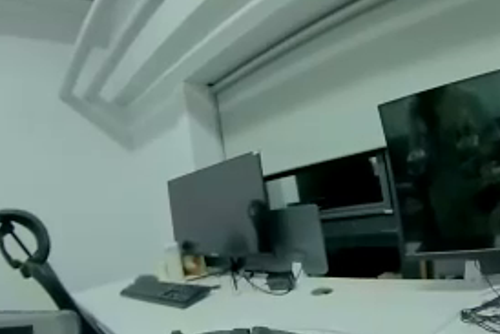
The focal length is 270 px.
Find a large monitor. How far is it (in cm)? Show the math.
Pixel: (219, 203)
Edges: (213, 166), (226, 256)
Apparent span = √((226 - 213)² + (256 - 166)²) = 91 px
Physical span ≈ 34.8 cm
Distance from the camera = focal length · physical span / apparent span = 270 · 34.8 / 91 = 103.3 cm
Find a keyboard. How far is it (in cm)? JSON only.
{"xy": [166, 294], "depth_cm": 88.7}
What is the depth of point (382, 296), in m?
0.63
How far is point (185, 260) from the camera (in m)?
1.22
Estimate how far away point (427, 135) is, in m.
0.50
